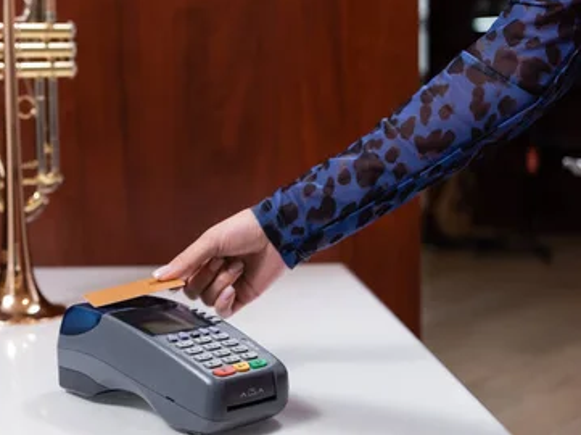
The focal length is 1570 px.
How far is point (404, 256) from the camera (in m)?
1.789
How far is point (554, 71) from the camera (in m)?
1.170
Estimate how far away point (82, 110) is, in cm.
178.4
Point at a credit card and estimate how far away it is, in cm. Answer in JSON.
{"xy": [131, 290], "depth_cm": 129.8}
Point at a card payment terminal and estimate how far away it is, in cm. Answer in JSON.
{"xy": [171, 363], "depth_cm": 118.8}
